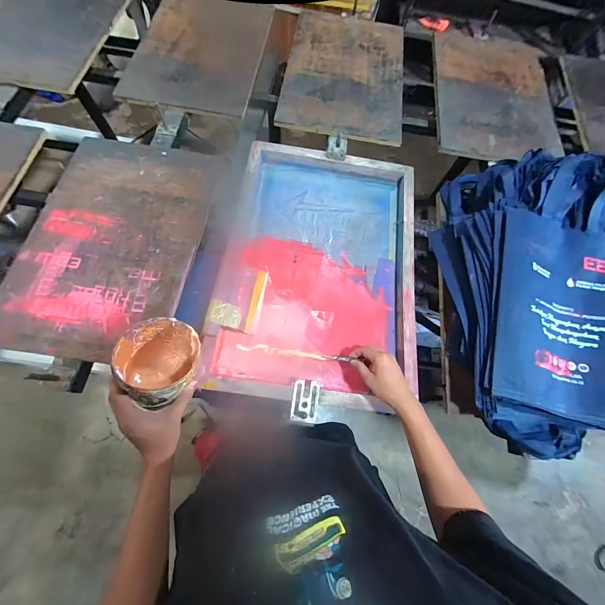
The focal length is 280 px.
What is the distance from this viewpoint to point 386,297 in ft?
2.236

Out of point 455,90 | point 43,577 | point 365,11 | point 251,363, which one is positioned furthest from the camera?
point 365,11

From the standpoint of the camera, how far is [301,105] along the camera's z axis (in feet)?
2.939

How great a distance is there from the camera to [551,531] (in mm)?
1409

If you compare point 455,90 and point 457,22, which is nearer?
point 455,90

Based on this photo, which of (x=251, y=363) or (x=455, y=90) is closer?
(x=251, y=363)

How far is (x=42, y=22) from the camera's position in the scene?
1.076 meters

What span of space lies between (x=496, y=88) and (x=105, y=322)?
140.2 cm

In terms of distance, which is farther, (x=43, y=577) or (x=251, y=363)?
(x=43, y=577)

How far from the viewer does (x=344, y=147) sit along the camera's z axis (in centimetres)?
79.8

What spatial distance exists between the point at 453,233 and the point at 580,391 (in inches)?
15.87

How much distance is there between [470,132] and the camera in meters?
0.883

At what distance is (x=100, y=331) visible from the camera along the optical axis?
2.011 feet

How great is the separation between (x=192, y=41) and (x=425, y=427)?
1.451 m

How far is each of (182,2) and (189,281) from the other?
117.8 cm

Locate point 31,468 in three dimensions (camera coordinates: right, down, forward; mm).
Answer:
(-1284, 786, 1317)

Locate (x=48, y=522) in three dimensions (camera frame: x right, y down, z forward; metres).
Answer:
(-1.116, 0.966, 1.220)

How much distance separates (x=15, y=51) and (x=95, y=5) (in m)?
0.365

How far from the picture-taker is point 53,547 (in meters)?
1.205

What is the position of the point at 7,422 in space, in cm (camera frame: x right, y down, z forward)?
(-146.6, 59.6, 138.0)

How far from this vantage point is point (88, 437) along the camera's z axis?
1.362m

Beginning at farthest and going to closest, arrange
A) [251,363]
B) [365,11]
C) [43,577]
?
[365,11], [43,577], [251,363]

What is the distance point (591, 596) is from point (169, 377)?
214.6cm
